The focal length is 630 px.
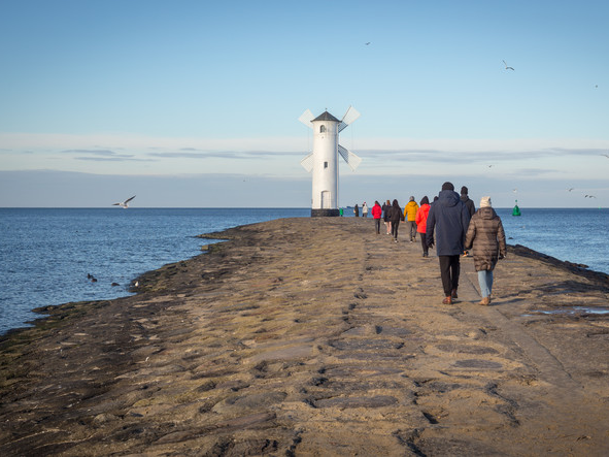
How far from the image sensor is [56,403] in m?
8.12

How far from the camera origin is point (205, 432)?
5.25 metres

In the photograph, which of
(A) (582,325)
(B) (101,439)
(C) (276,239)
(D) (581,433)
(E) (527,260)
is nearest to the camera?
(D) (581,433)

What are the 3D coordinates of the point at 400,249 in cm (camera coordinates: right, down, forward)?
(356, 77, 2329)

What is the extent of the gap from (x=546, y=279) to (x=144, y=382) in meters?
10.4

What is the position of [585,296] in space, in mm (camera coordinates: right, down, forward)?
(5433, 1315, 11962)

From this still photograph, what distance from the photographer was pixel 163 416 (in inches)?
243

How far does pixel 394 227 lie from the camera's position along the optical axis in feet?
94.3

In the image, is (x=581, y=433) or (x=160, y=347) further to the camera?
(x=160, y=347)

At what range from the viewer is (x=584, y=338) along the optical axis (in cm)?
825

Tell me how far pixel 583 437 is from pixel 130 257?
37.8 metres

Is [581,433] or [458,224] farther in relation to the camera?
[458,224]

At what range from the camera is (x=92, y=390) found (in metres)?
8.48

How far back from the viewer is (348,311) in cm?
1044

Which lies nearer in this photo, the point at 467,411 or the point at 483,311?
the point at 467,411

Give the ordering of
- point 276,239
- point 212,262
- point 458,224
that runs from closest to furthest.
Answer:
point 458,224, point 212,262, point 276,239

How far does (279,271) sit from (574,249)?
1411 inches

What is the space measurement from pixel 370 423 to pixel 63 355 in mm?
8170

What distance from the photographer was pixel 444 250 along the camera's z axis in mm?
11364

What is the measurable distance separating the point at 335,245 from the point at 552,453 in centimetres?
2415

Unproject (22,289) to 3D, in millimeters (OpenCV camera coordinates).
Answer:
(-10931, 2361, 25109)

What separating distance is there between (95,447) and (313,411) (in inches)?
73.6

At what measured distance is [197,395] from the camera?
6693mm
